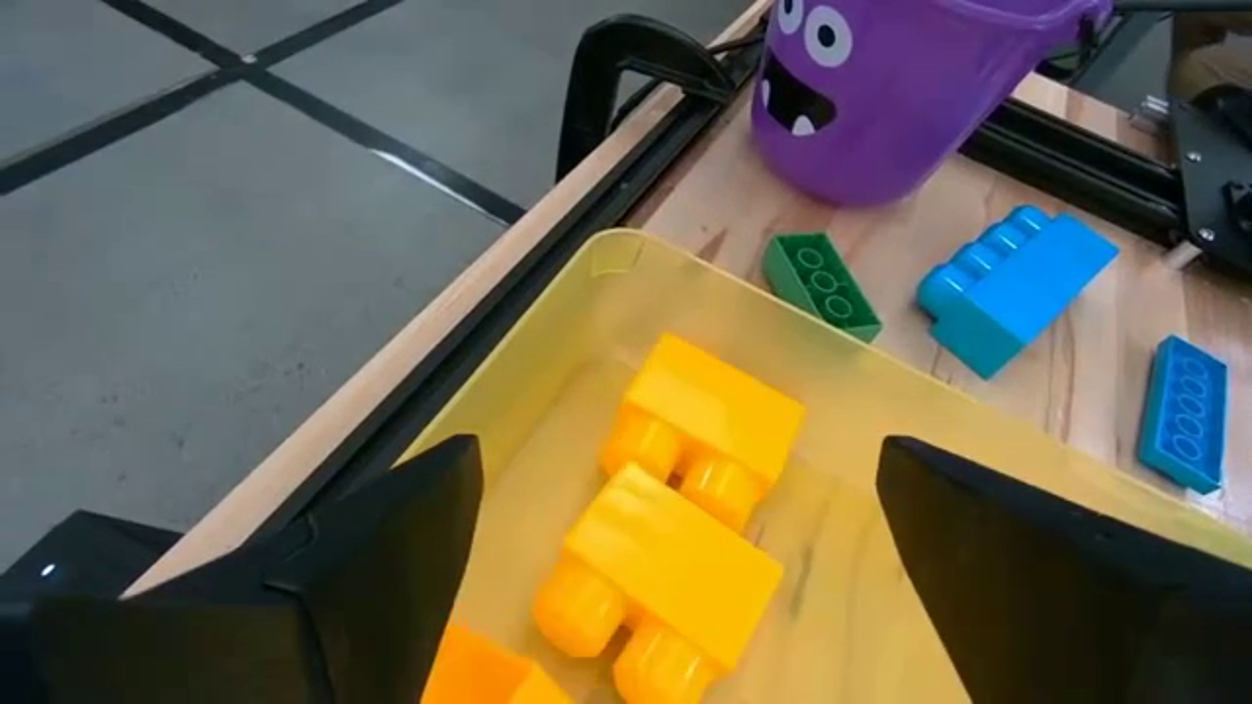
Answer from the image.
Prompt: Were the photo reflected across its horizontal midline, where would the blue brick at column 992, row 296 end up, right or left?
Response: right

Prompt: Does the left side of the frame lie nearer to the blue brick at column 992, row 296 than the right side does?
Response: no

